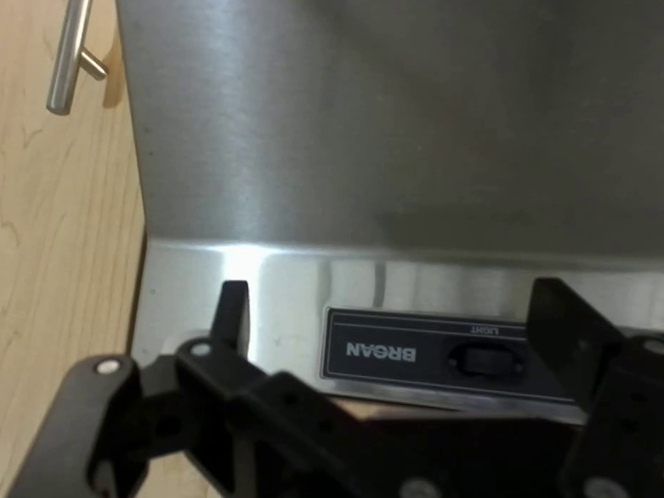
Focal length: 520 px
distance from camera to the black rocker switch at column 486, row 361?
It's 0.218 m away.
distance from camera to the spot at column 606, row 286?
It's 0.217 m away.
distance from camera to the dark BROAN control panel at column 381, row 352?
It's 0.230 m away.
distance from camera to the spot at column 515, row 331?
It's 0.221 m away.
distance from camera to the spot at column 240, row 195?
It's 0.218 m away.
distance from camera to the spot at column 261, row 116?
It's 0.178 m away.
